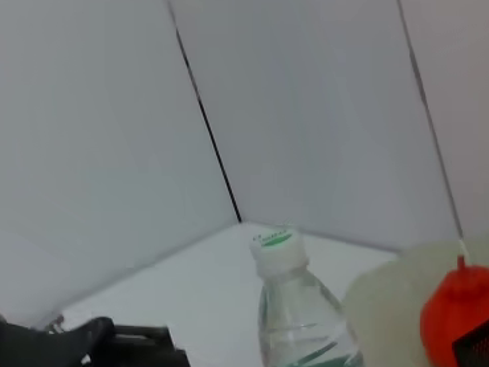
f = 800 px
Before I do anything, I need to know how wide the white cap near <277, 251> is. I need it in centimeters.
3.0
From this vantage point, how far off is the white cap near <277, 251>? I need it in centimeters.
47.0
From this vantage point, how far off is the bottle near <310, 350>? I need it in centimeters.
47.2
